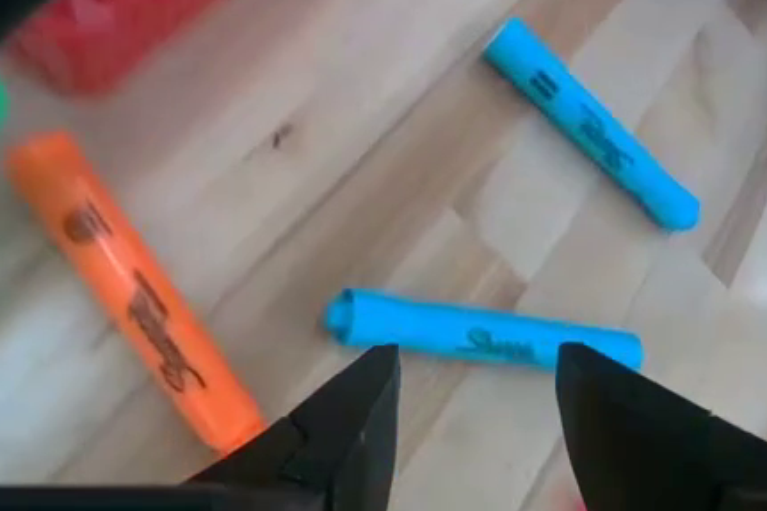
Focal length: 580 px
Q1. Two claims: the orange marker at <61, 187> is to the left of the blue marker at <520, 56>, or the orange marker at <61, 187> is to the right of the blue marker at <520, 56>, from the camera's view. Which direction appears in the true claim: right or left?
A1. left

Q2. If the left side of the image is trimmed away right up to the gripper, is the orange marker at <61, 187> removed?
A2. yes

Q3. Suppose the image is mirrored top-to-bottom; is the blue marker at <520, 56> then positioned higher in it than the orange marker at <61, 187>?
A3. no

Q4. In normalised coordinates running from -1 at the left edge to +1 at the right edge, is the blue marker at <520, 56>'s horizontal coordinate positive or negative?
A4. positive

